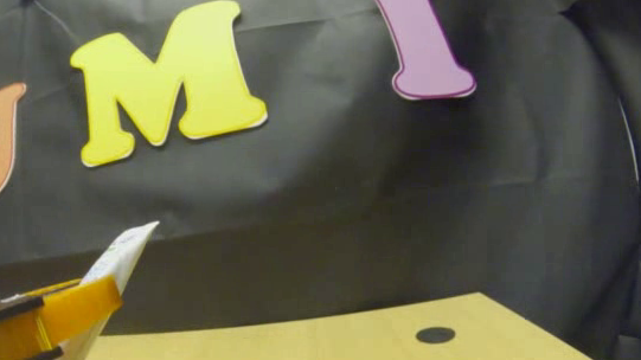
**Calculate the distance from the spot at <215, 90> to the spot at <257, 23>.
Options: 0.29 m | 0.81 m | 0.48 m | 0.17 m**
0.17 m

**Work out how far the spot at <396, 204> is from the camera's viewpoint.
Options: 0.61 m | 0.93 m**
0.61 m

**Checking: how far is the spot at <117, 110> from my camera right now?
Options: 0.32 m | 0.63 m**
0.63 m

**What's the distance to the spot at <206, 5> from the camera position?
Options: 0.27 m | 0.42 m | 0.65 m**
0.65 m

